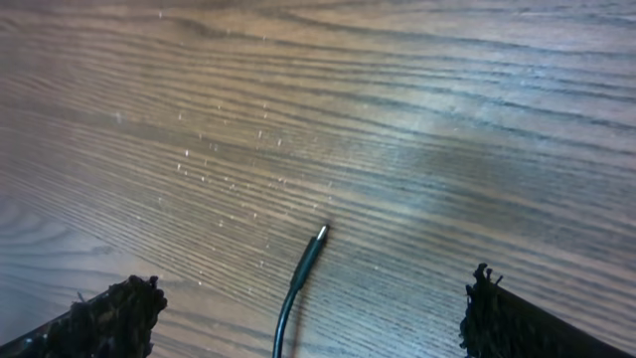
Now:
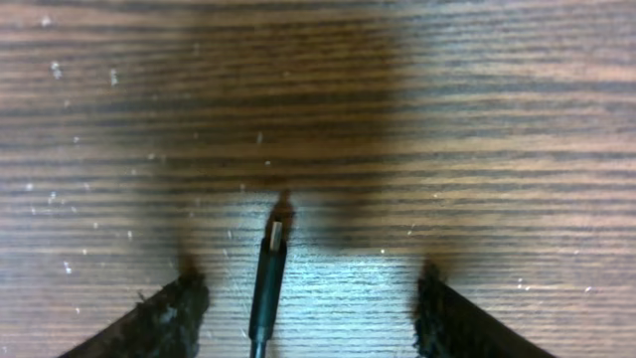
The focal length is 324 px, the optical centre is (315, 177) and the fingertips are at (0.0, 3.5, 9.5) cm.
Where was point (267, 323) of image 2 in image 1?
[301, 280]
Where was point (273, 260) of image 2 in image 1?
[317, 243]
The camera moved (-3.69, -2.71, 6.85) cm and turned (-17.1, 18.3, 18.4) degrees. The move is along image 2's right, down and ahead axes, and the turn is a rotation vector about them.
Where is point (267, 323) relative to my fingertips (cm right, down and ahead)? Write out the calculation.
Same point in image 1: (301, 280)
Lens distortion: small
Without the rotation = (301, 280) rotated by (17.1, -18.3, -18.4) degrees = (216, 199)
Parallax in y = 199 − 323 = -124 px
Pixels from centre = 199 − 177 = 22 px
Depth = (focal length × move down − pixels from centre × move ahead) / parallax = (324 × (-2.71) − 22 × 6.85) / (-124) = (-878.04 − 150.7) / (-124) = -1028.74 / (-124) = 8.3 cm
Right of the camera = (x − centre x) × depth / focal length = (267 − 315) × 8.3 / 324 = -1.2 cm
Down from the camera = (y − centre y) × depth / focal length = (323 − 177) × 8.3 / 324 = 3.7 cm
Offset = (right, down, depth) − fingertips = (-1.2, 3.7, 8.3) − (0.0, 3.5, 9.5) = (-1.2, 0.2, -1.2) cm
Between the fingers? yes
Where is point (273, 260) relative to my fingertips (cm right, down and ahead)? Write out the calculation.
Same point in image 1: (317, 243)
Lens distortion: small
Without the rotation = (317, 243) rotated by (17.1, -18.3, -18.4) degrees = (218, 160)
Parallax in y = 160 − 260 = -100 px
Pixels from centre = 160 − 177 = -17 px
Depth = (focal length × move down − pixels from centre × move ahead) / parallax = (324 × (-2.71) − (-17) × 6.85) / (-100) = (-878.04 − (-116.45)) / (-100) = -761.59 / (-100) = 7.6 cm
Right of the camera = (x − centre x) × depth / focal length = (273 − 315) × 7.6 / 324 = -1.0 cm
Down from the camera = (y − centre y) × depth / focal length = (260 − 177) × 7.6 / 324 = 1.9 cm
Offset = (right, down, depth) − fingertips = (-1.0, 1.9, 7.6) − (0.0, 3.5, 9.5) = (-1.0, -1.6, -1.9) cm
Between the fingers? no
